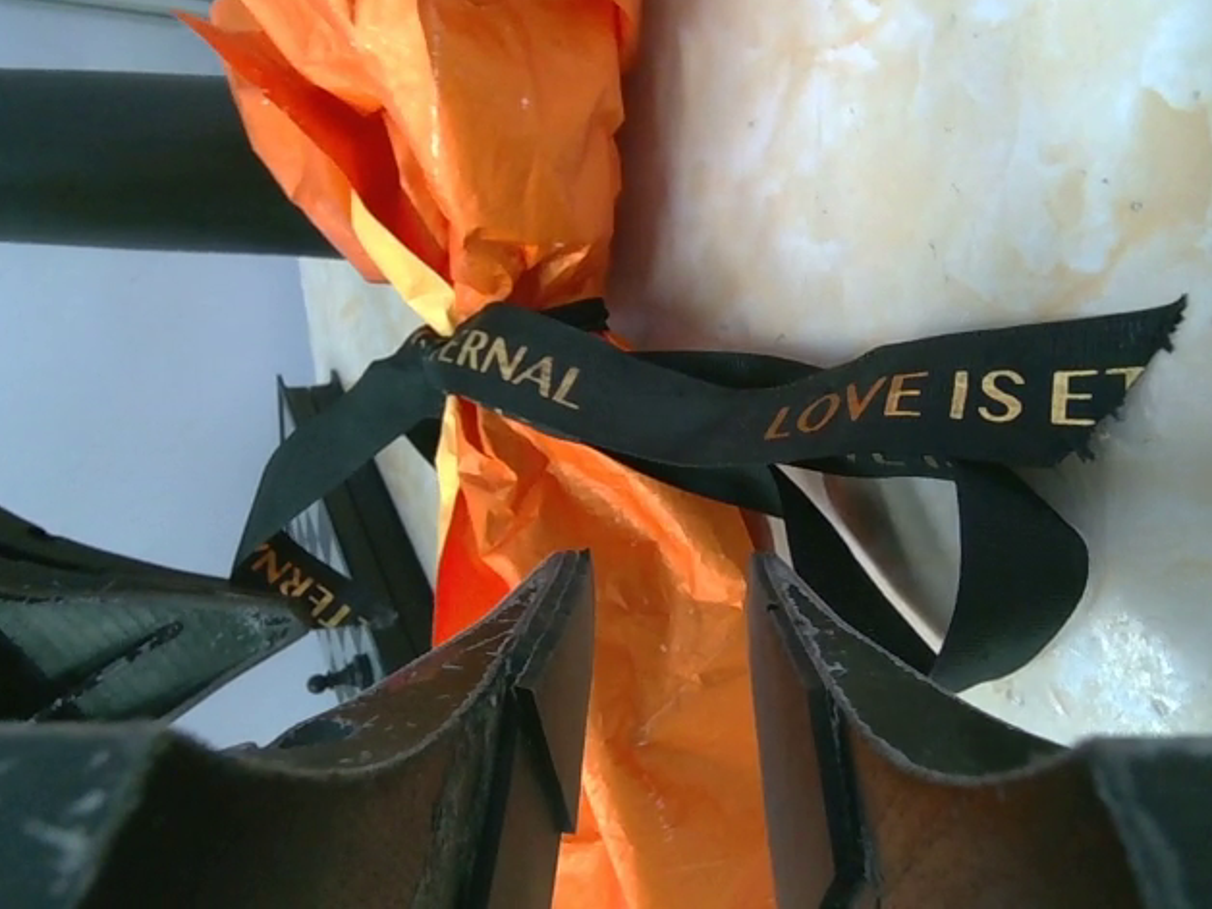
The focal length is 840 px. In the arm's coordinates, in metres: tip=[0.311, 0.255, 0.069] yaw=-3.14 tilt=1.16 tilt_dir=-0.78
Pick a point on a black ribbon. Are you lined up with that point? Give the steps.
Black ribbon: at (956, 406)
Spot straight below the gripper: (884, 527)
Offset right in the image ≈ 0.029 m
Offset up in the image ≈ 0.029 m
Image right, in the arm's axes = (cos(yaw), sin(yaw)) = (cos(-3.14), sin(-3.14)) = (-1.000, -0.002)
Image up, in the arm's axes = (-sin(yaw), cos(yaw)) = (0.002, -1.000)
Move = offset right × image right + offset up × image up = 0.029 × (-1.000, -0.002) + 0.029 × (0.002, -1.000) = (-0.029, -0.029) m
Target = tip + move = (0.311, 0.255) + (-0.029, -0.029) = (0.282, 0.226) m
Length of the move = √((-0.029)² + (-0.029)²) = 0.041 m
Lined up (within 0.02 m)? 0.041 ≥ 0.02, so no
